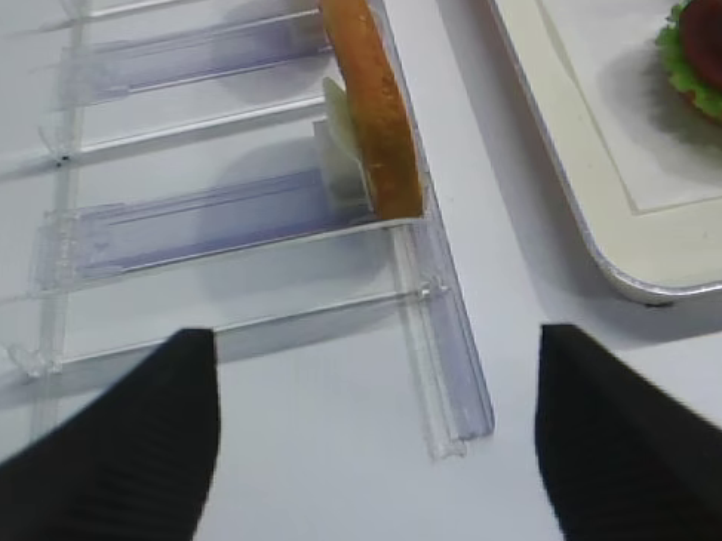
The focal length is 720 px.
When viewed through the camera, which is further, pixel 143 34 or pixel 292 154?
pixel 143 34

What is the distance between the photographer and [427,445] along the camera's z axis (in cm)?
31.1

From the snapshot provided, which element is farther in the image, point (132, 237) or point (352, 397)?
point (132, 237)

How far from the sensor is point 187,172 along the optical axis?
0.392m

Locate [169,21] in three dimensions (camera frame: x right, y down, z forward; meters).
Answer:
(-0.121, -0.158, 0.453)

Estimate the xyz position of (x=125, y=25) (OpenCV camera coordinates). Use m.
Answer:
(-0.150, -0.156, 0.456)

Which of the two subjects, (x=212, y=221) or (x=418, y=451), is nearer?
(x=418, y=451)

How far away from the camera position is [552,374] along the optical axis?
0.113 metres

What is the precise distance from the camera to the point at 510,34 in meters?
0.397

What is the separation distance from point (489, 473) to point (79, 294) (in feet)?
0.696

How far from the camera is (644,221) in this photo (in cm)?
34.2

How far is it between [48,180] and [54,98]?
0.064 meters

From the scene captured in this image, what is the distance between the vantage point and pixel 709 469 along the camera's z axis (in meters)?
0.077

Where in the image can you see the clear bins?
(194,221)

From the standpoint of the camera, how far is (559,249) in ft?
1.149

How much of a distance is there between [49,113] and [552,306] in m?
0.306

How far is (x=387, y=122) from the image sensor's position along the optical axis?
26.6 cm

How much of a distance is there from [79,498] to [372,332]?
269 mm
